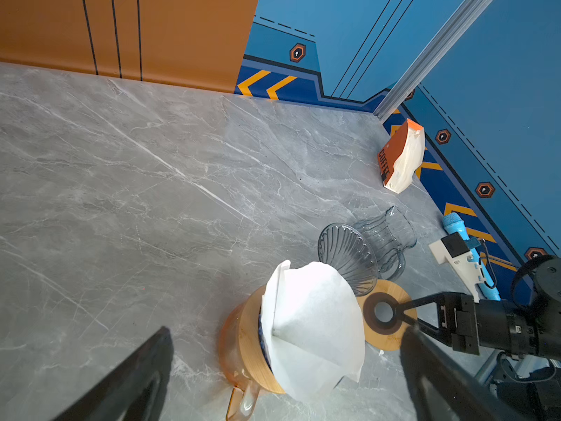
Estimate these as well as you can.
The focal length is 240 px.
What's the distance to pixel (x=536, y=331) from the camera position? Answer: Approx. 26.0 cm.
Estimate the camera's range to pixel (x=514, y=200). Answer: Approx. 61.8 cm.
Camera-to-pixel (x=297, y=275) range? Answer: Approx. 20.4 cm.
